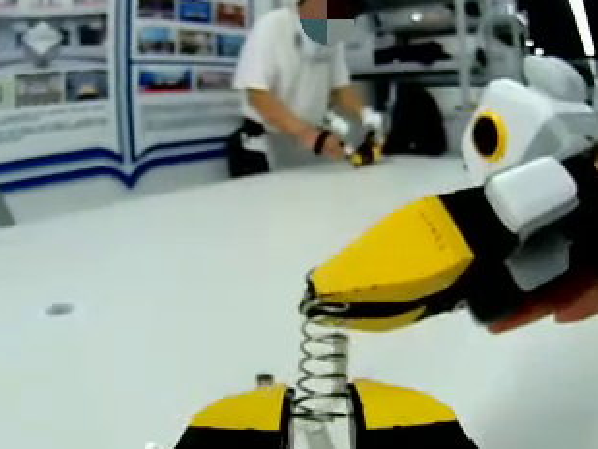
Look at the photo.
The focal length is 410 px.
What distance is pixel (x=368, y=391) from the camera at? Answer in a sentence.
Pixel (x=368, y=391) is at a depth of 9.8cm.

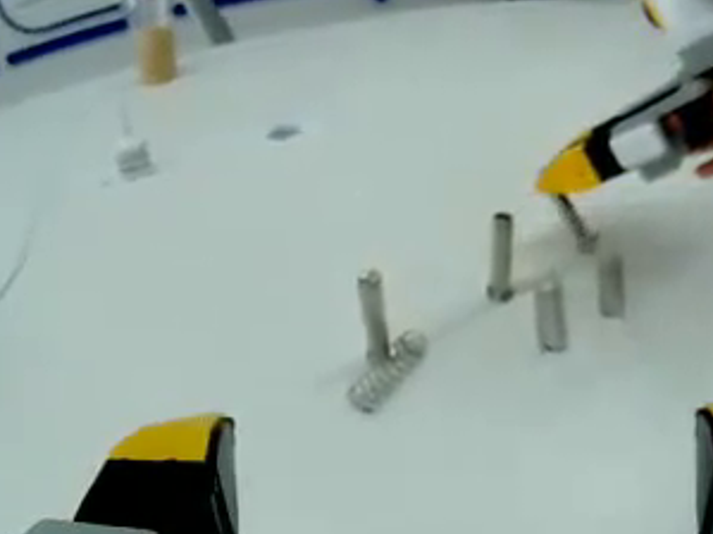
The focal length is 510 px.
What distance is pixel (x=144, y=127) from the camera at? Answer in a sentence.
Pixel (x=144, y=127) is at a depth of 63.0cm.

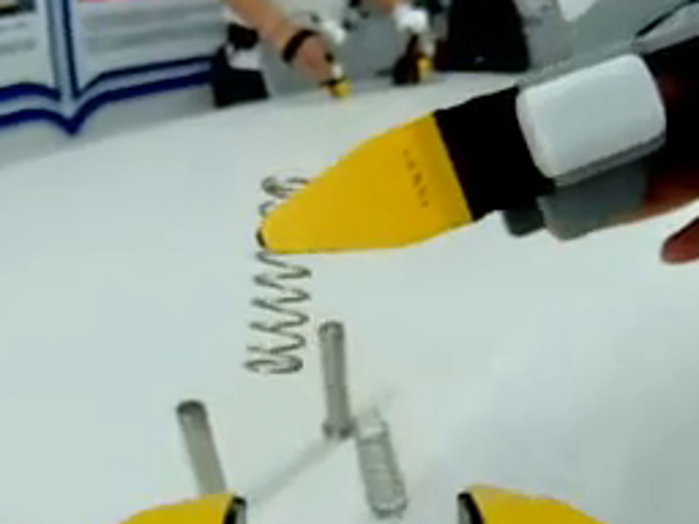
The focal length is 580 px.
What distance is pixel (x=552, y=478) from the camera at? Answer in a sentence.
Pixel (x=552, y=478) is at a depth of 22.9cm.

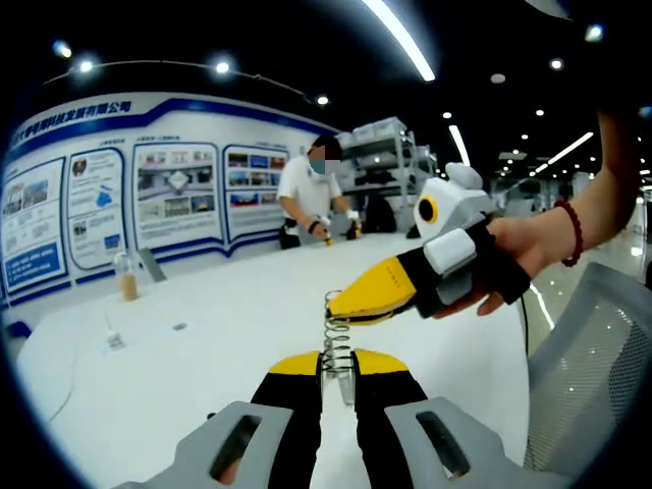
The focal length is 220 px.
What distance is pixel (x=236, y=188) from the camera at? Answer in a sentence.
Pixel (x=236, y=188) is at a depth of 218.0cm.

